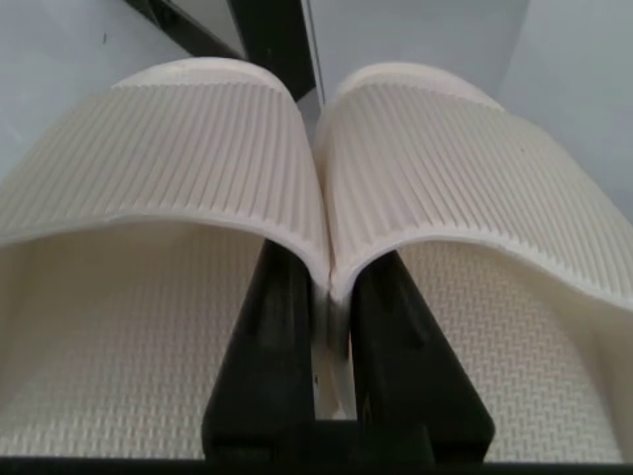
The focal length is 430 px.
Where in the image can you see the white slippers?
(203, 172)

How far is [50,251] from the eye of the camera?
14.2 centimetres

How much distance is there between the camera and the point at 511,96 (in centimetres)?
37.9

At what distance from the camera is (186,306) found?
0.15m

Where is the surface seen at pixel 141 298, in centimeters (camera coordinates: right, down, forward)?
(-6.1, 2.1, 14.8)

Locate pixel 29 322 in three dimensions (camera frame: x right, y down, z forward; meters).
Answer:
(-0.094, 0.028, 0.136)

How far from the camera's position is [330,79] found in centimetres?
57.5

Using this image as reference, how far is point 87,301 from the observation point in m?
0.14

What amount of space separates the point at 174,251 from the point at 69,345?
0.05 metres

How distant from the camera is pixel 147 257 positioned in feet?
0.51

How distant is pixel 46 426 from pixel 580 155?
0.41 meters

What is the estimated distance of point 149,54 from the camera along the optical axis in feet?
3.92

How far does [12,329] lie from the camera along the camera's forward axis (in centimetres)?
13.4

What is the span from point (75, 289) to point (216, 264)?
48mm
